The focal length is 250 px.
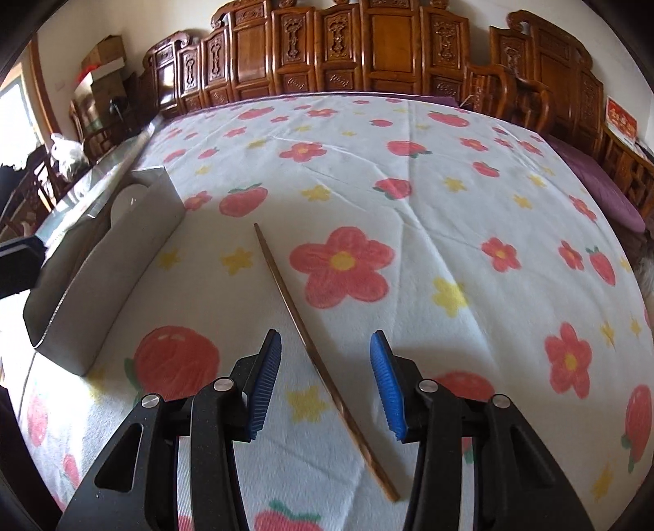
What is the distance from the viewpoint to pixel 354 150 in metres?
0.266

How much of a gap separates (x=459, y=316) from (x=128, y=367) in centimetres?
22.3

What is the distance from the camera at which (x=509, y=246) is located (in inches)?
6.36

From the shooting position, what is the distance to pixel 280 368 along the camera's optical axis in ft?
0.416

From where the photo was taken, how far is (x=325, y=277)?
0.527ft

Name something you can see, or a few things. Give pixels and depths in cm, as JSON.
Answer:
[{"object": "single wooden chopstick", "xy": [307, 341], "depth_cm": 13.5}]

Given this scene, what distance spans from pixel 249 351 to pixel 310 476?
0.077m

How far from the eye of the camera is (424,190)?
0.689ft

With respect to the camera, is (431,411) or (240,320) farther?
(240,320)

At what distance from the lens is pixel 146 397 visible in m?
0.063

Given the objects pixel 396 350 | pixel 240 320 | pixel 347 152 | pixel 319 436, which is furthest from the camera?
pixel 347 152

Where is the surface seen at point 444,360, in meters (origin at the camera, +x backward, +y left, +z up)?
(-0.119, -0.064, -0.046)

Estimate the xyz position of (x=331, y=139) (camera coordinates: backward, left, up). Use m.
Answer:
(-0.292, -0.008, 0.176)

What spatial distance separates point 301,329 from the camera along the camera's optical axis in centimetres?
14.0

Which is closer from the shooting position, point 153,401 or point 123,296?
point 153,401

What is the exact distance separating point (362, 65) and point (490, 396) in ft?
4.029

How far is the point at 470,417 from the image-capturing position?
0.062 metres

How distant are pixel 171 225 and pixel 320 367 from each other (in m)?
0.191
